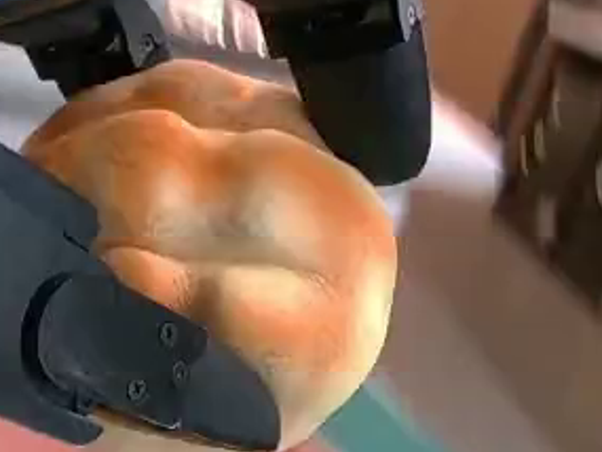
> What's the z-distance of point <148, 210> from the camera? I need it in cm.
approx. 12 centimeters
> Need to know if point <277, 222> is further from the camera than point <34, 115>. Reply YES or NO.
NO
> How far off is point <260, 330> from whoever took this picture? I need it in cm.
approx. 13 centimeters
